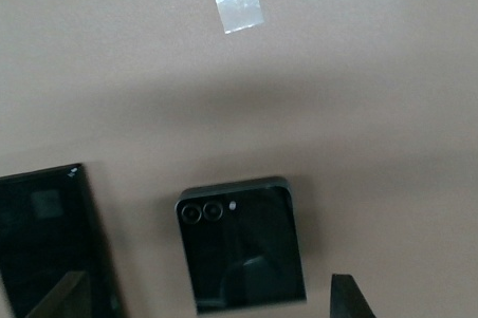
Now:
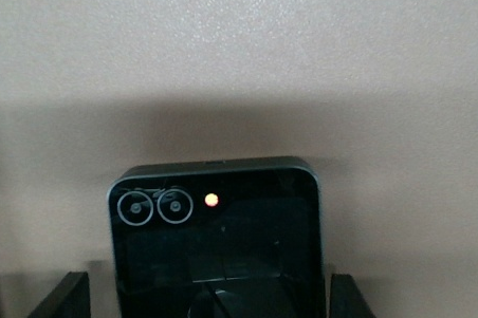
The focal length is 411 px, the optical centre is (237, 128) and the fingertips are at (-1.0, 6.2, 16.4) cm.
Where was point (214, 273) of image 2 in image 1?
[238, 250]
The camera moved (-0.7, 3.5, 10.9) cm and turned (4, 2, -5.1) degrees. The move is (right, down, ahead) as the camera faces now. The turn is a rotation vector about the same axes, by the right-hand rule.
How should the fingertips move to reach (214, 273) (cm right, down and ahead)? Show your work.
Same point in image 1: (238, 250)
Lens distortion: small
Corrected for the turn = (238, 250) rotated by (-4, -2, 5.1) degrees = (211, 281)
Shift in y = 281 − 273 = 8 px, too small to triangulate
Estimated depth ≈ 13.6 cm
Right of the camera = (x − centre x) × depth / focal length = (214 − 237) × 13.6 / 411 = -0.8 cm
Down from the camera = (y − centre y) × depth / focal length = (273 − 128) × 13.6 / 411 = 4.8 cm
Offset = (right, down, depth) − fingertips = (-0.8, 4.8, 13.6) − (-1.0, 6.2, 16.4) = (0.2, -1.4, -2.8) cm
Is that point where the fingertips would close? maybe
